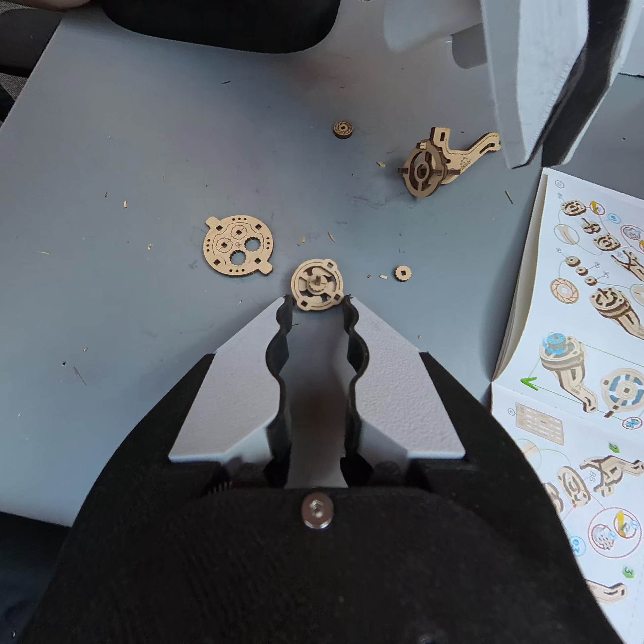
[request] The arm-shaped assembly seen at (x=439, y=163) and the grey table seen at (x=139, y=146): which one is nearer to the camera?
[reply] the arm-shaped assembly
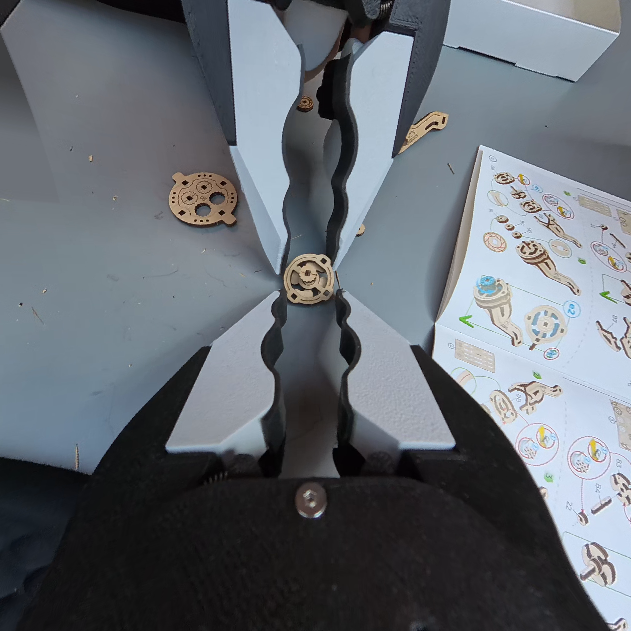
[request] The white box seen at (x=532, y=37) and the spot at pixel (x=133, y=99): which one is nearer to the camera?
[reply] the spot at pixel (x=133, y=99)
